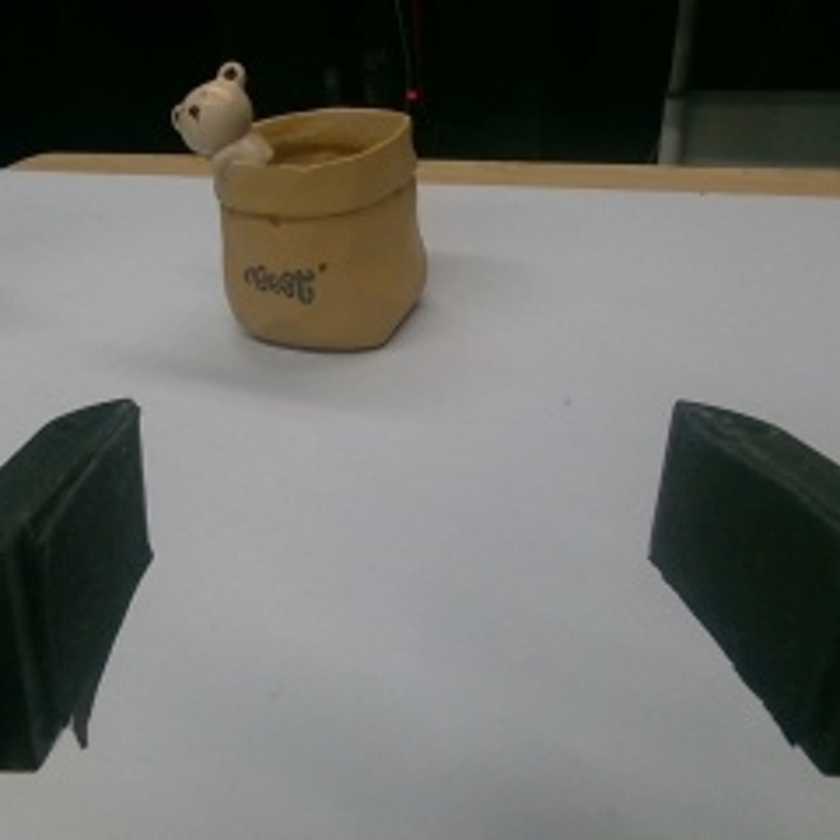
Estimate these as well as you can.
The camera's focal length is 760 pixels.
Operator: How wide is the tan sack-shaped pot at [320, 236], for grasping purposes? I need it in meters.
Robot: roughly 0.077m
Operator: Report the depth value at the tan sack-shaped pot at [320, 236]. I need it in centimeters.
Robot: roughly 27.4cm
